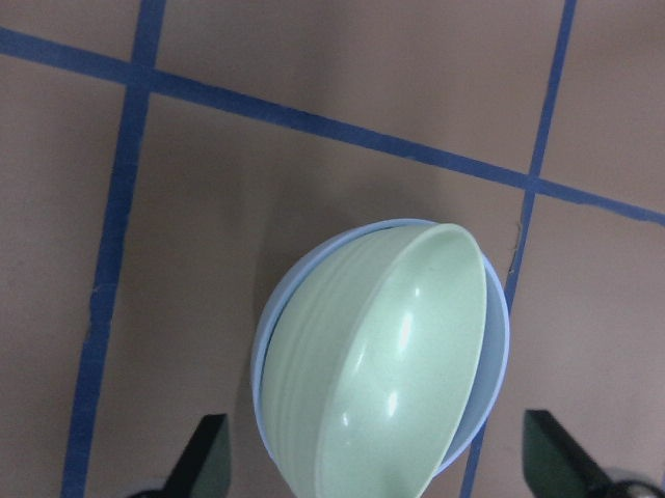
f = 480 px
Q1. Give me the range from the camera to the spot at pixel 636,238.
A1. 370mm

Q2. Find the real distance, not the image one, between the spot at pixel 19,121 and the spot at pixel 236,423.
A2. 171mm

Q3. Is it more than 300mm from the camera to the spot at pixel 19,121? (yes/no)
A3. no

